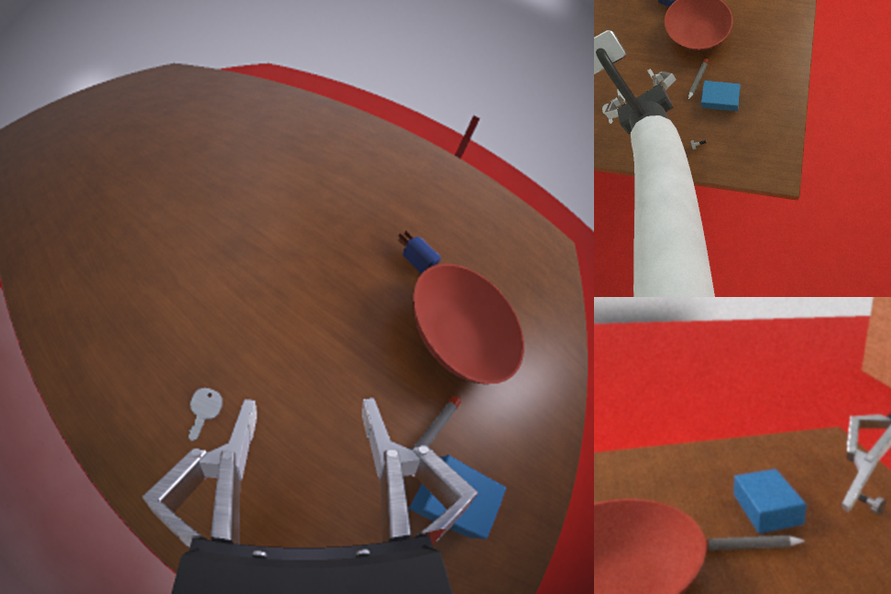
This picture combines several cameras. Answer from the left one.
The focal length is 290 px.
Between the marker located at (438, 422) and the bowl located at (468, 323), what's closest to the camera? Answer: Should be the marker.
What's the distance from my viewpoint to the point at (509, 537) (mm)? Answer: Somewhere near 167 mm.
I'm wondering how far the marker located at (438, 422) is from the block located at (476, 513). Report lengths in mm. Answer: I get 95 mm.
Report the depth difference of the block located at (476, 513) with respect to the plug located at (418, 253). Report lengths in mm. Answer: That's about -178 mm.
